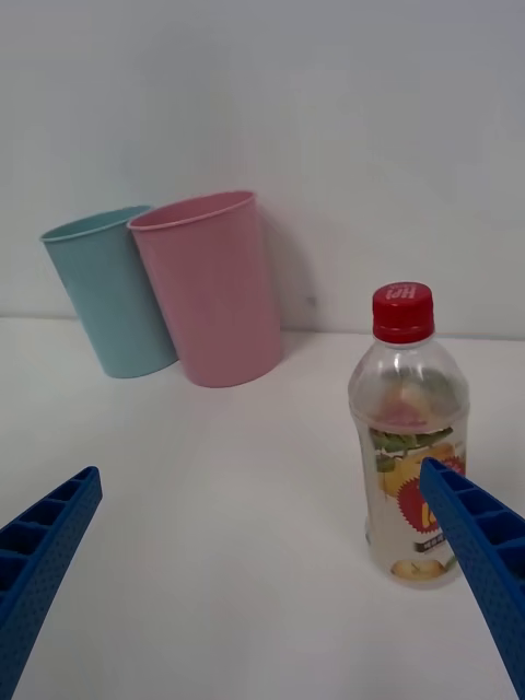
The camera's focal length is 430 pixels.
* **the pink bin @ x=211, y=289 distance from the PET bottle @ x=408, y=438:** 0.33 metres
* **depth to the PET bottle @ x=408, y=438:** 0.23 metres
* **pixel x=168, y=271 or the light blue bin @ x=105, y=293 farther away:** The light blue bin @ x=105, y=293
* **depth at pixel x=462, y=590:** 0.29 metres
